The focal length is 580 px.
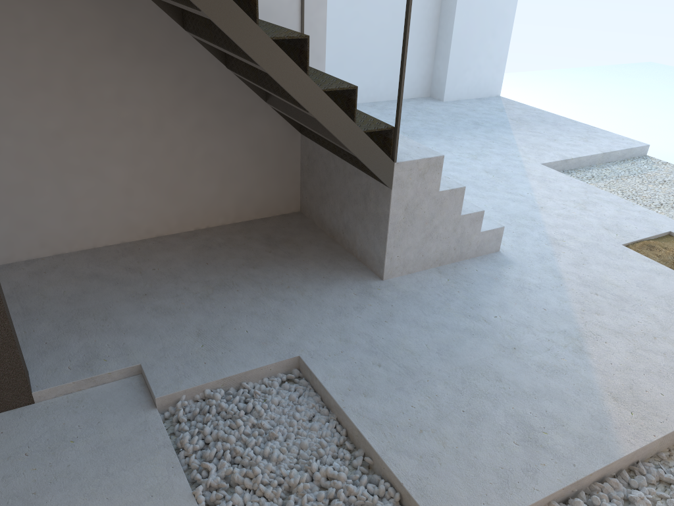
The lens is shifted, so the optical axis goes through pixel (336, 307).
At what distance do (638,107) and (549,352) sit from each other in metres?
10.1

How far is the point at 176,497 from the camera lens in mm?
2194

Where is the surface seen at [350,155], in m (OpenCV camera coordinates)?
(0.08, -0.92, 3.49)

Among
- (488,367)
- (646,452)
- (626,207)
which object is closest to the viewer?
(646,452)

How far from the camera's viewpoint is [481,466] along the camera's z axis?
90.7 inches

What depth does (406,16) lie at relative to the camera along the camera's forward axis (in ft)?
9.05

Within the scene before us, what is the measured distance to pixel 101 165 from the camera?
350 centimetres

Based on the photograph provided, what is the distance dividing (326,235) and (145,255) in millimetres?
1201

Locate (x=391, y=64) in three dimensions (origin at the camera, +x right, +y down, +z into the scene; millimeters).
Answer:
(672, -3013, 7189)

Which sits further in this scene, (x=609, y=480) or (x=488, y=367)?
(x=488, y=367)

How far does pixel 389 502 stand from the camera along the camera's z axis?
7.35 feet

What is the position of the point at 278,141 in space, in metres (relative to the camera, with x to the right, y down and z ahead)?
(-0.40, -1.14, 3.98)

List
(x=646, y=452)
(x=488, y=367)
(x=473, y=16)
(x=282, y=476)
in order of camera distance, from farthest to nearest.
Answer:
(x=473, y=16) → (x=488, y=367) → (x=646, y=452) → (x=282, y=476)

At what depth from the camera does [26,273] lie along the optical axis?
11.2 feet

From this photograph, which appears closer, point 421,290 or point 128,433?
point 128,433

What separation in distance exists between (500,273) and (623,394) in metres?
1.17

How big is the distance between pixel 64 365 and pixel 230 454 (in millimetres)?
962

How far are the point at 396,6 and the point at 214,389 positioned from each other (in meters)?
5.85

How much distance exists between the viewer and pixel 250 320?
3.10 meters

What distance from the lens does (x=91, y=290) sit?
3.29 meters

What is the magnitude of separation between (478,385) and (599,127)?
8.52 m

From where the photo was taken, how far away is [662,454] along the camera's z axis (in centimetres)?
253

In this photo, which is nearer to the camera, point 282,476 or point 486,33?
point 282,476
